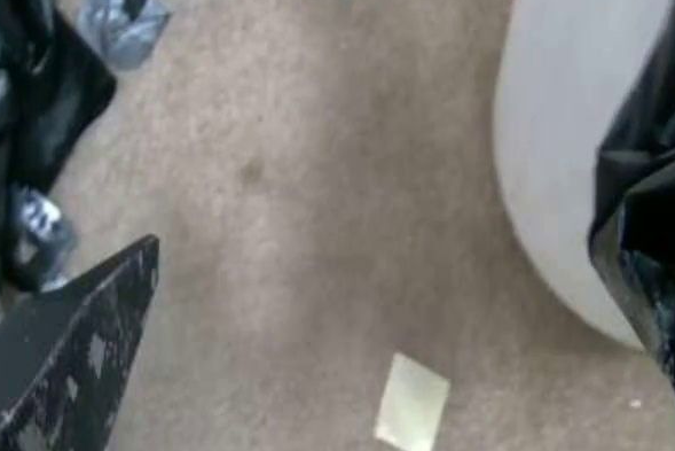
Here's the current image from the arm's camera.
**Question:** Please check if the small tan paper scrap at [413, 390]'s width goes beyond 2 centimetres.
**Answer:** yes

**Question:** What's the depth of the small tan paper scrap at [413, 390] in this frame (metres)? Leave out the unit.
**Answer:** 0.342

